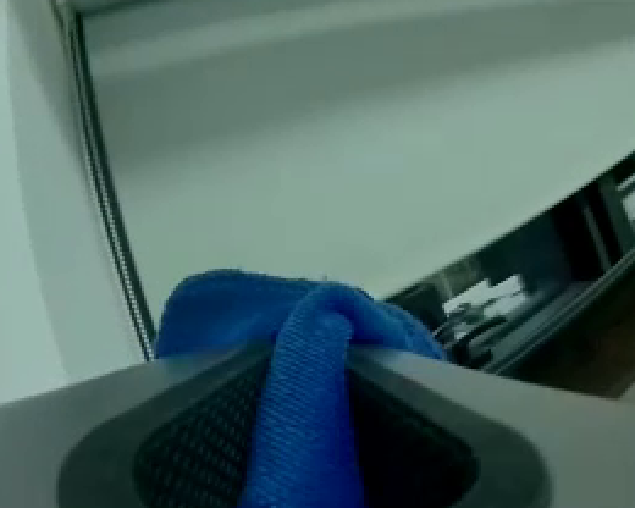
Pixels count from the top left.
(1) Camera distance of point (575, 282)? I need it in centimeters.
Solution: 81.4 centimeters
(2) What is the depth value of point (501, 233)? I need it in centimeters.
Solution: 60.8 centimeters
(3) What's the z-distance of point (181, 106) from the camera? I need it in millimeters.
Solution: 481 millimeters
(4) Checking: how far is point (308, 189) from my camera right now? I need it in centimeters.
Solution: 52.3 centimeters
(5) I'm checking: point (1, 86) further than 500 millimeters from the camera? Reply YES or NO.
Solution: NO
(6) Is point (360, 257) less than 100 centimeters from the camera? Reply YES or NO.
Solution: YES
